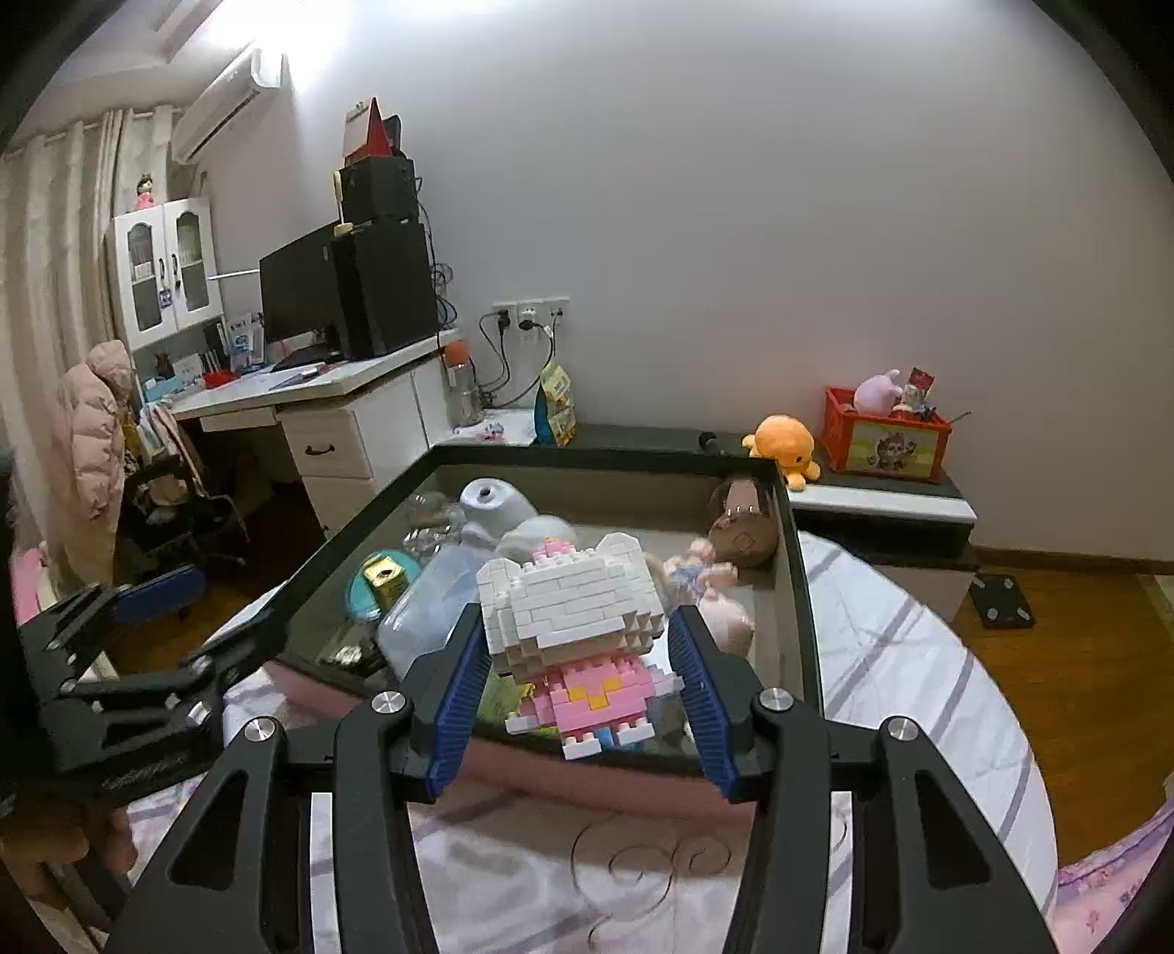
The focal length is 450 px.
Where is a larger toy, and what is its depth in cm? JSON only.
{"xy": [569, 621], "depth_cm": 9.7}
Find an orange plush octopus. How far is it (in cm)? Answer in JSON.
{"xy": [780, 439], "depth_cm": 93.8}
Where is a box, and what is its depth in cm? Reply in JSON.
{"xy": [902, 448], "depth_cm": 90.6}
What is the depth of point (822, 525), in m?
0.91
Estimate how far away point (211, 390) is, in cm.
143.0
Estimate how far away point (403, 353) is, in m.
1.09
